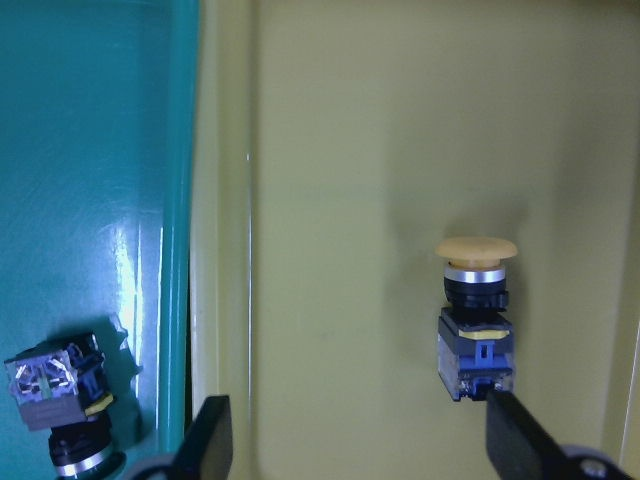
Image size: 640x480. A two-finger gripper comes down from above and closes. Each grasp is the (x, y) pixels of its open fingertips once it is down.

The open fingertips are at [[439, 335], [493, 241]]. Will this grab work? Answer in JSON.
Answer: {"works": false, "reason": "too_narrow"}

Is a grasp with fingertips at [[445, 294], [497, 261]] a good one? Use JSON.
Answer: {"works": false, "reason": "too_narrow"}

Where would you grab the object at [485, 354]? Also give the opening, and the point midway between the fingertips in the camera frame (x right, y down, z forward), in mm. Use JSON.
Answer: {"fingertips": [[419, 313], [515, 306]], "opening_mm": 50, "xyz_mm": [76, 37, 244]}

